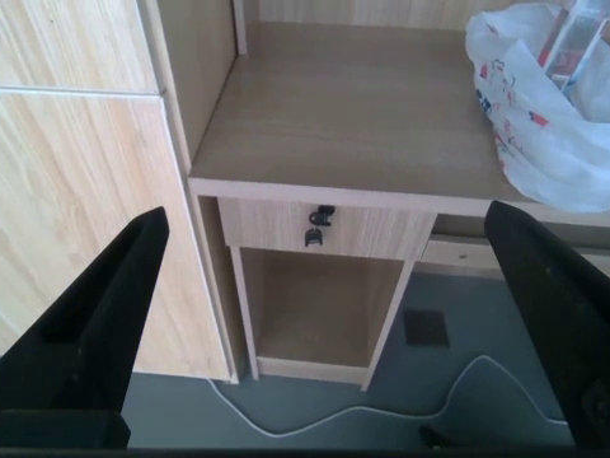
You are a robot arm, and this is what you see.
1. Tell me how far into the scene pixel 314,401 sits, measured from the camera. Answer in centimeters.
Around 101.1cm.
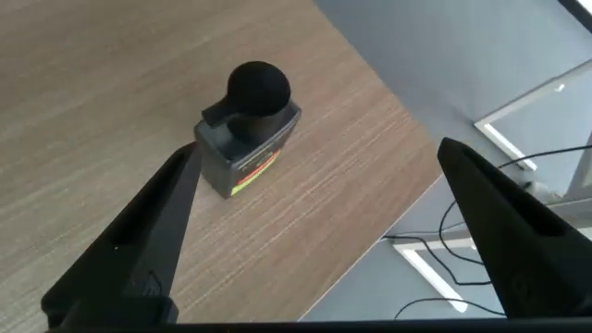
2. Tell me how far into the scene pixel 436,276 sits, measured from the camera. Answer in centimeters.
Around 117.4cm.
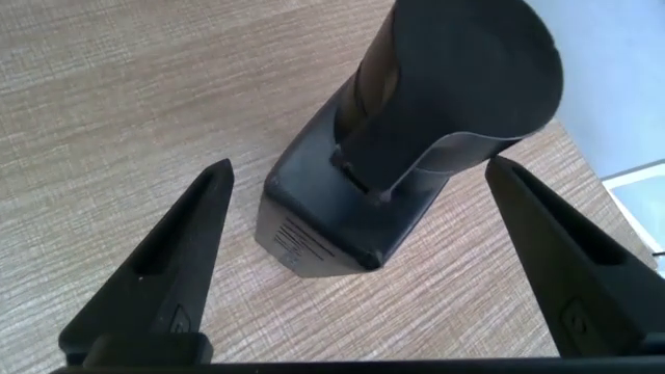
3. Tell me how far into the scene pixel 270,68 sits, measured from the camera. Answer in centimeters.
Around 19.8cm.
